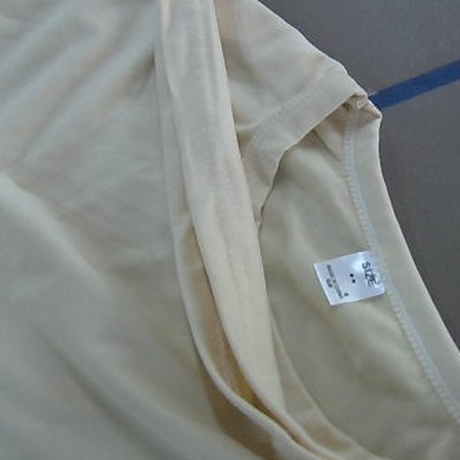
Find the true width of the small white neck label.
2.4 cm
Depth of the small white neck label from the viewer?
26.8 cm
